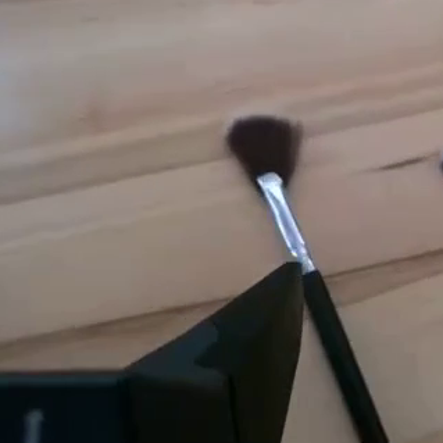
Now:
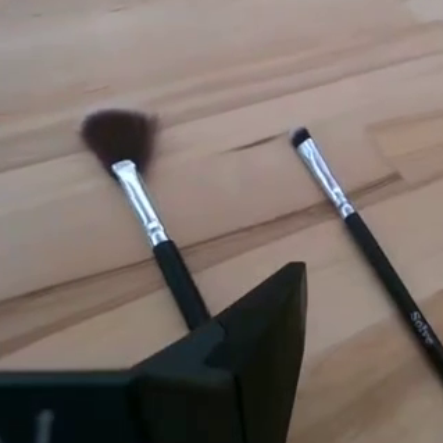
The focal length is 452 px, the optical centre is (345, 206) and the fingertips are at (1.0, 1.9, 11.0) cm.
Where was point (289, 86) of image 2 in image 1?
[440, 99]
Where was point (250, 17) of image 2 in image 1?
[397, 16]
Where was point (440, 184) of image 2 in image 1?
out of view
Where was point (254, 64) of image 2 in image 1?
[402, 71]
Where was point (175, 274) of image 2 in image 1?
[320, 307]
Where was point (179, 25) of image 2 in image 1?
[323, 23]
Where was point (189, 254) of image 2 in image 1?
[334, 284]
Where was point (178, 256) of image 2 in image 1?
[324, 286]
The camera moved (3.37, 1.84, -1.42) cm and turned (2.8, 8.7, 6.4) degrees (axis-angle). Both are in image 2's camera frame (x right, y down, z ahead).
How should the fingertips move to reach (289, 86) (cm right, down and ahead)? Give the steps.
Same point in image 1: (440, 99)
Lens distortion: small
Without the rotation = (440, 99) rotated by (-2.8, -8.7, -6.4) degrees = (359, 118)
Disparity in x = 359 − 289 = 70 px
Pixels from centre = 359 − 345 = 14 px
Depth = (focal length × move right − pixels from centre × move ahead) / disparity = (452 × 3.37 − 14 × (-1.42)) / 70 = (1523.24 − (-19.88)) / 70 = 1543.12 / 70 = 22.0 cm
Right of the camera = (x − centre x) × depth / focal length = (289 − 345) × 22.0 / 452 = -2.7 cm
Down from the camera = (y − centre y) × depth / focal length = (86 − 206) × 22.0 / 452 = -5.8 cm
From the fingertips = (right, down, depth) − fingertips = (-2.7, -5.8, 22.0) − (1.0, 1.9, 11.0) = (-3.7, -7.7, 11.0) cm
Between the fingers? no
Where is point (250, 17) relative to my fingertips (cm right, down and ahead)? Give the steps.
Same point in image 1: (397, 16)
Lens distortion: small
Without the rotation = (397, 16) rotated by (-2.8, -8.7, -6.4) degrees = (308, 41)
Disparity in x = 308 − 250 = 58 px
Pixels from centre = 308 − 345 = -37 px
Depth = (focal length × move right − pixels from centre × move ahead) / disparity = (452 × 3.37 − (-37) × (-1.42)) / 58 = (1523.24 − 52.54) / 58 = 1470.7 / 58 = 25.4 cm
Right of the camera = (x − centre x) × depth / focal length = (250 − 345) × 25.4 / 452 = -5.3 cm
Down from the camera = (y − centre y) × depth / focal length = (17 − 206) × 25.4 / 452 = -10.6 cm
From the fingertips = (right, down, depth) − fingertips = (-5.3, -10.6, 25.4) − (1.0, 1.9, 11.0) = (-6.3, -12.5, 14.4) cm
Between the fingers? no
